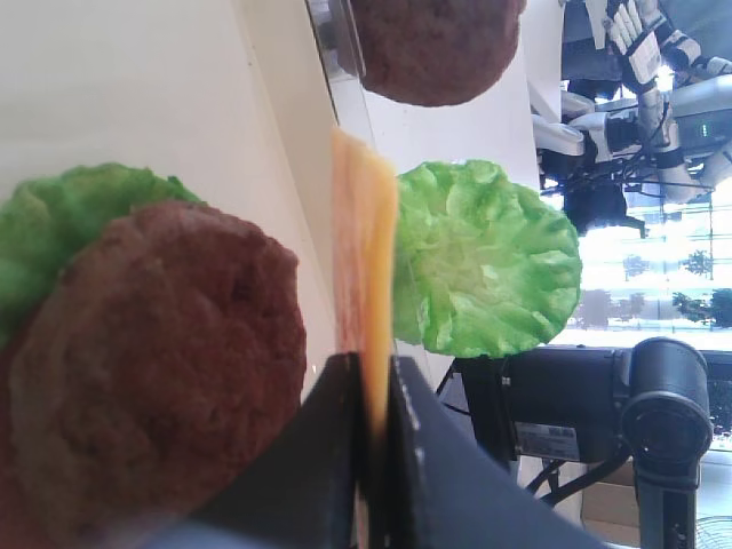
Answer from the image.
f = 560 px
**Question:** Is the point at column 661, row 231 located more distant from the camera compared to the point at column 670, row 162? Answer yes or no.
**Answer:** yes

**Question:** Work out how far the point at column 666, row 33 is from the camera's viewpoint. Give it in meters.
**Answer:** approximately 1.582 metres

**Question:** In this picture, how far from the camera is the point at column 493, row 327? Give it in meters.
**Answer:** approximately 0.308 metres

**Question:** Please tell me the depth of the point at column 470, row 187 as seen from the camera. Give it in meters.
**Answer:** approximately 0.277 metres

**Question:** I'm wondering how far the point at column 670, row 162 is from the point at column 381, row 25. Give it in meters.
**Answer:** approximately 1.293 metres

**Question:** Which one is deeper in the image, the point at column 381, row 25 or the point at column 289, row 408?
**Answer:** the point at column 381, row 25

